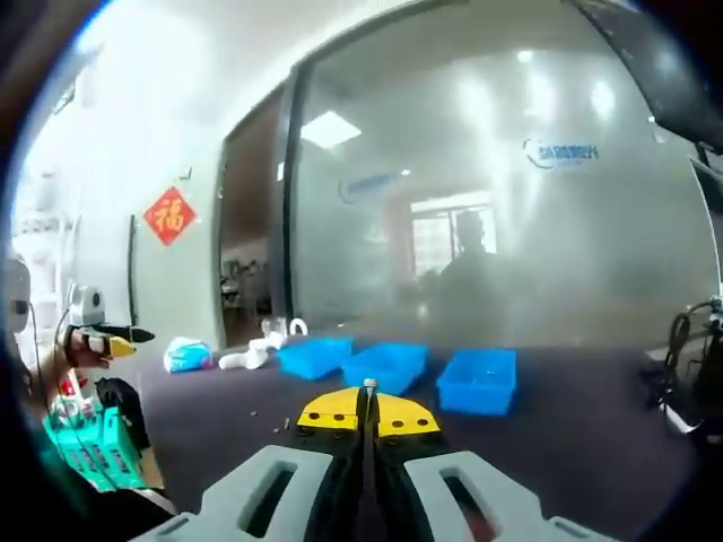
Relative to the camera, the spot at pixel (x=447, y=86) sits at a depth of 58.4 centimeters.
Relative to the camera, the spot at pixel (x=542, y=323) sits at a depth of 51.2 centimeters.
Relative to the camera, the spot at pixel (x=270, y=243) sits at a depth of 102.3 centimeters.
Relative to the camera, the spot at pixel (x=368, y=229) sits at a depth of 79.2 centimeters.
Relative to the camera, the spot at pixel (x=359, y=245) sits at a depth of 81.6 centimeters.
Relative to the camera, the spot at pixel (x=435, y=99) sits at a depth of 61.7 centimeters.
